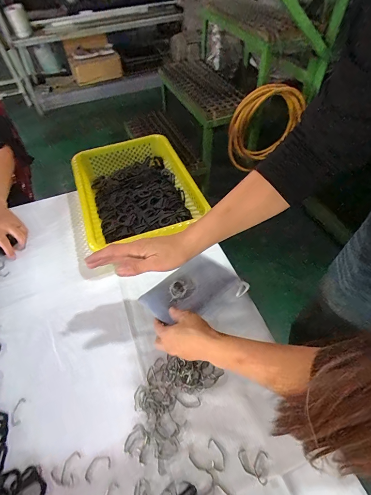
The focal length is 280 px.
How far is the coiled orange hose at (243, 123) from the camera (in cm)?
125.2
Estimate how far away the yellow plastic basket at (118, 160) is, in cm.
67.2
